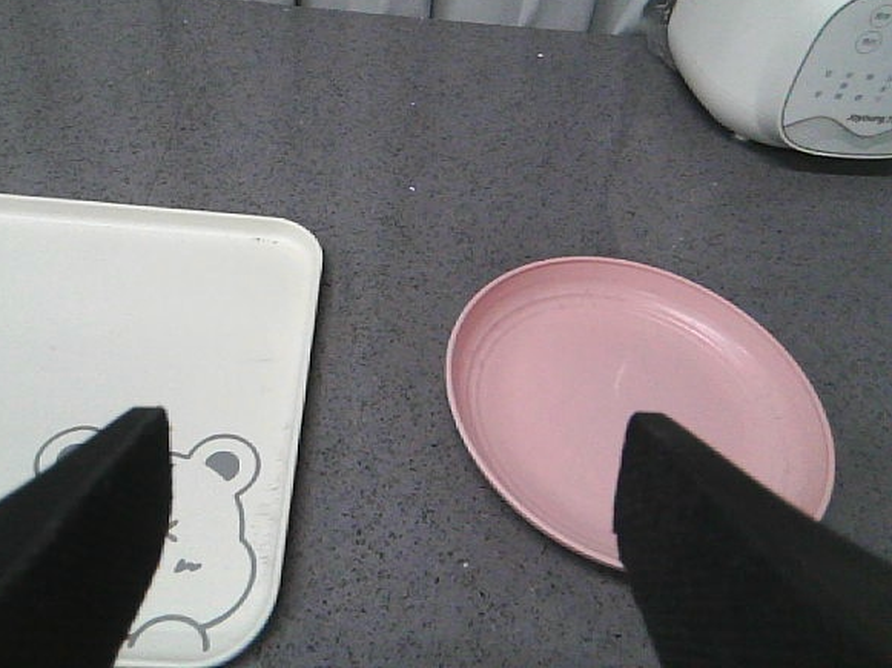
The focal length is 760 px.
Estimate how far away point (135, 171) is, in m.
0.526
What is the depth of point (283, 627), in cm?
32.3
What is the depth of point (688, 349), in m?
0.441
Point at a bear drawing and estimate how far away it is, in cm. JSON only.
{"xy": [206, 572], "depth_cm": 33.2}
